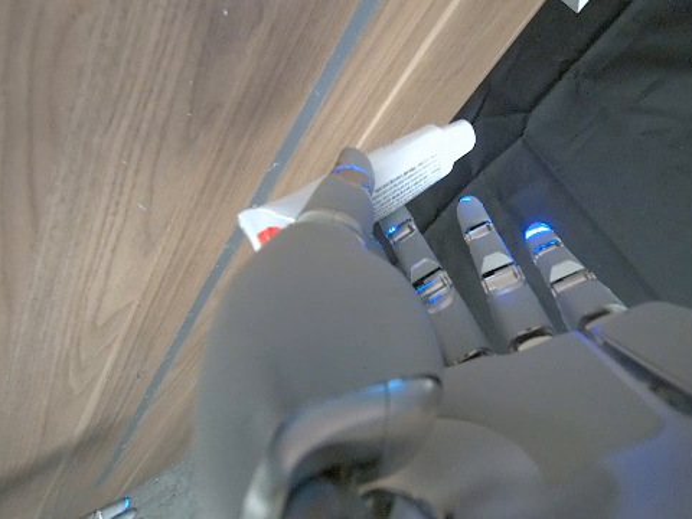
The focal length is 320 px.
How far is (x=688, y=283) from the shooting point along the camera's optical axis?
16.16 inches

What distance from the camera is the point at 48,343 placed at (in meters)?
0.332

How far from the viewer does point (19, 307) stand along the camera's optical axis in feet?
0.932

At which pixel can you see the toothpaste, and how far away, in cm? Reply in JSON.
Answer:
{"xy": [394, 165], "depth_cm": 14.2}

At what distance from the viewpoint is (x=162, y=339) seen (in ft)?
1.463

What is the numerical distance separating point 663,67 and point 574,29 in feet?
0.442

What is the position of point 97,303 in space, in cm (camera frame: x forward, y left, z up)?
(33.0, 22.4, -3.9)

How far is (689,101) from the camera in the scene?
0.393 metres

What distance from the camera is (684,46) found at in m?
0.391

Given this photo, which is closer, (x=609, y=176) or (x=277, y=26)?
(x=277, y=26)

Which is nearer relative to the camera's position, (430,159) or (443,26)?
(430,159)

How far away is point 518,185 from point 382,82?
1.075 ft

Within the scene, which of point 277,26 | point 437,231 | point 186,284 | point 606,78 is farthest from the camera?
point 437,231

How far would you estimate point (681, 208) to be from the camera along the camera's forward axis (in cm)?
40.8

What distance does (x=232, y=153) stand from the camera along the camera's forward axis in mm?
293

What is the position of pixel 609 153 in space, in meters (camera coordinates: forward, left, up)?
(0.451, -0.411, 0.153)

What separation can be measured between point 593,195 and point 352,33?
445 mm

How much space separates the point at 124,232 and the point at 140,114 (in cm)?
10.1
